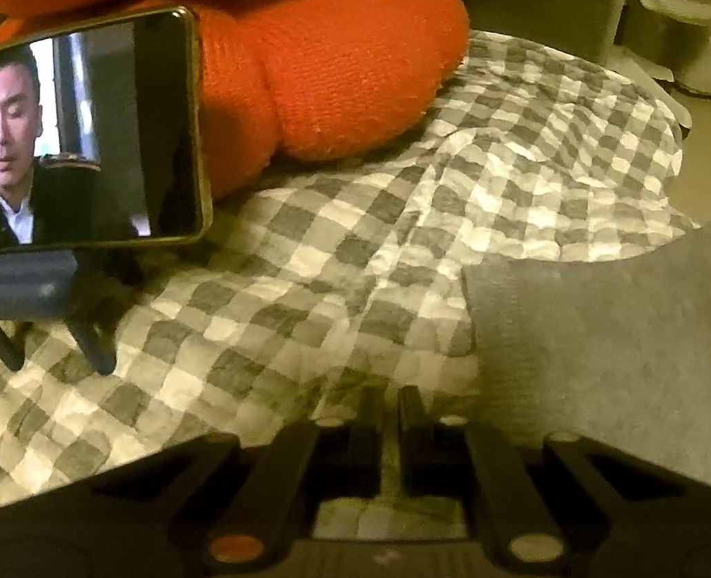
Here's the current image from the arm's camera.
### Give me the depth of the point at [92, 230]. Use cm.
about 16.5 centimetres

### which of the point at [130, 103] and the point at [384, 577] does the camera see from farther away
the point at [130, 103]

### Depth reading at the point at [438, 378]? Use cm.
about 18.0 centimetres

